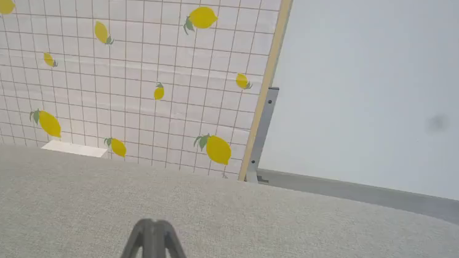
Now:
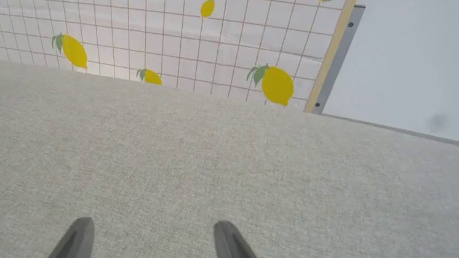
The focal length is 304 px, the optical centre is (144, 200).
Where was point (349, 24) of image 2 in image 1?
[268, 102]
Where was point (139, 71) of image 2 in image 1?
[106, 139]
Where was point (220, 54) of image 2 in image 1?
[171, 126]
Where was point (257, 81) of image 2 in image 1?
[202, 146]
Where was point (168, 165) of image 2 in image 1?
[134, 222]
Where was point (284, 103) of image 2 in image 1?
[225, 163]
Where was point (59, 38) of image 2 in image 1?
[36, 113]
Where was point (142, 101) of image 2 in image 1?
[114, 176]
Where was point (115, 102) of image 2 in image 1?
[96, 178]
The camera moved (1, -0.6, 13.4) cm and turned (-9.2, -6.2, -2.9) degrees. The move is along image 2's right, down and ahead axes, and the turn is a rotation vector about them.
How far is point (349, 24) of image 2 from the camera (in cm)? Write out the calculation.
Match in image 1: (268, 102)
Lens distortion: too large to triangulate
Estimated depth: about 74.9 cm
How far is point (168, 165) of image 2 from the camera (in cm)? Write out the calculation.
Match in image 1: (134, 222)
Lens distortion: small
With the camera's turn undone = (134, 222) rotated by (9.2, 6.2, 2.9) degrees = (167, 173)
Disparity in y = 173 - 165 = 8 px, too small to triangulate
Estimated depth: about 23.2 cm
